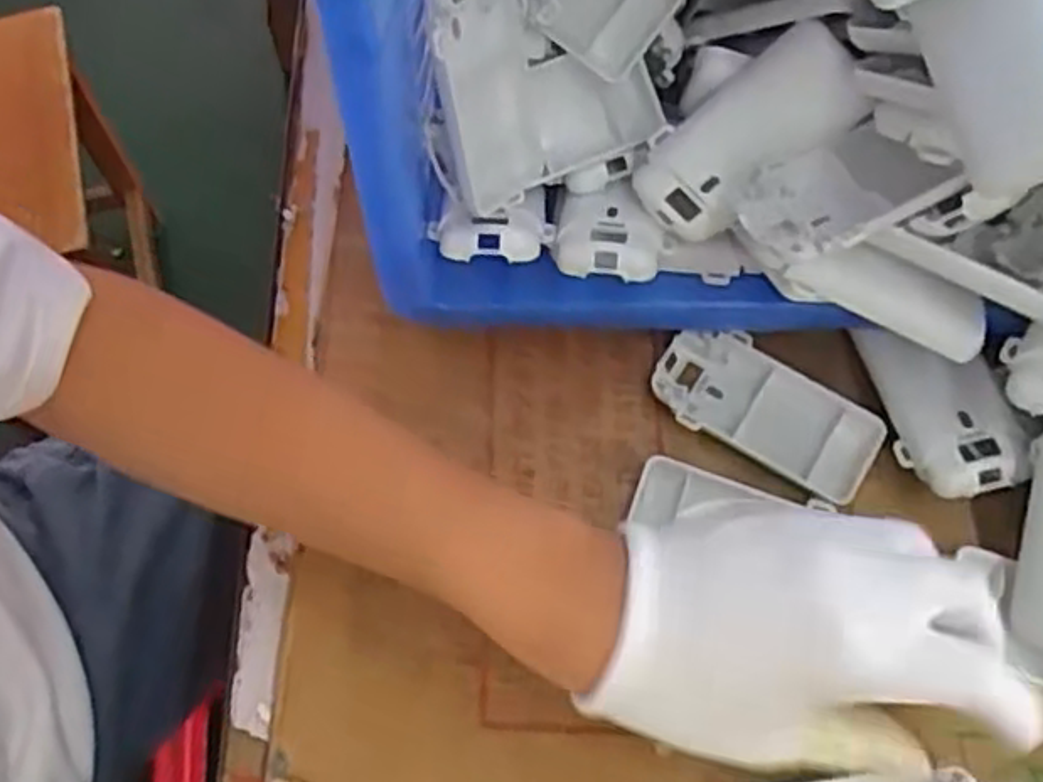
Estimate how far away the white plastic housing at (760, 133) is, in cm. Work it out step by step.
Opposite edges: (652, 215), (851, 55)
Physical span ≈ 10.2 cm
Span in pixels = √((851 − 652)² + (215 − 55)²) = 255 px
Focal length ≈ 1020 px
Depth = focal length × physical span ÷ span in pixels = 1020 × 10.2 ÷ 255 = 40.8 cm
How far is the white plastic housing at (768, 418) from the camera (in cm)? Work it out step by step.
Opposite edges: (663, 352), (872, 465)
Physical span ≈ 10.7 cm
Span in pixels = √((872 − 663)² + (465 − 352)²) = 238 px
Depth = focal length × physical span ÷ span in pixels = 1020 × 10.7 ÷ 238 = 45.9 cm
